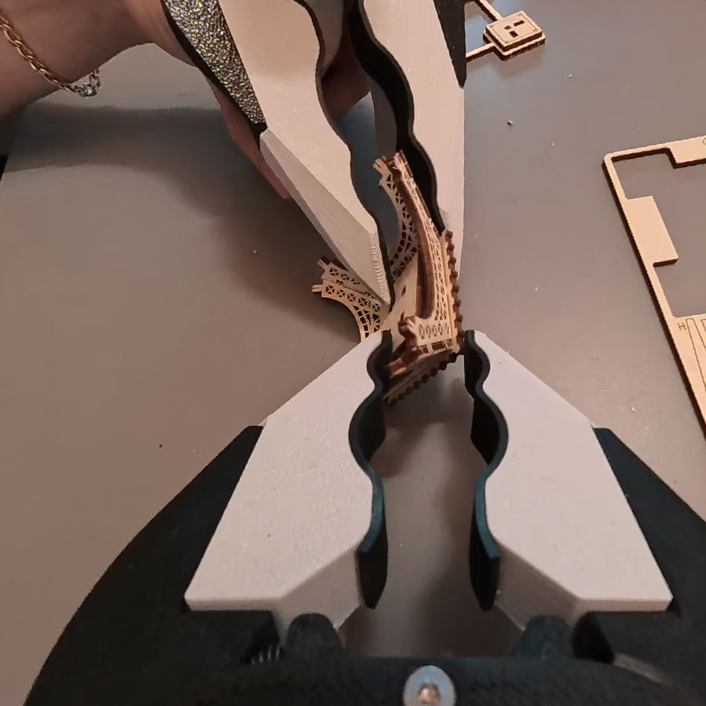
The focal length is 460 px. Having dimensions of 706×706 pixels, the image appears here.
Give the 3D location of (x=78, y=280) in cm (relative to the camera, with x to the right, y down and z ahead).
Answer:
(-12.5, -3.2, 24.6)

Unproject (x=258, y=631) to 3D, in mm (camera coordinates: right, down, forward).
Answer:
(-11, 37, 61)

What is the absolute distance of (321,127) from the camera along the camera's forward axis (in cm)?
15.1

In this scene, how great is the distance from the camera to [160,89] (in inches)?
11.89

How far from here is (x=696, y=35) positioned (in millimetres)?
215

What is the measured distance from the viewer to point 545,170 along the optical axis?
202mm

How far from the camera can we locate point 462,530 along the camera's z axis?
0.144 m

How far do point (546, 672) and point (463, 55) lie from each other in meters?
0.177

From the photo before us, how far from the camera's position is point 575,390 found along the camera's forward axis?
153 millimetres

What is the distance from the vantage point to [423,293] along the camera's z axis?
0.140 metres

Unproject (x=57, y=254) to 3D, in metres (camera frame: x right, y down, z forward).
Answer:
(-0.140, -0.047, 0.258)

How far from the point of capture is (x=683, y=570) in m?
0.057

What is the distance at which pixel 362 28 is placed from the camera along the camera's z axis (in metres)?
0.155

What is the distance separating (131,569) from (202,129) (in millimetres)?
258

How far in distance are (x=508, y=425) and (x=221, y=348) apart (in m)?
0.144

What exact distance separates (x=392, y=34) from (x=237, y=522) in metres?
0.155
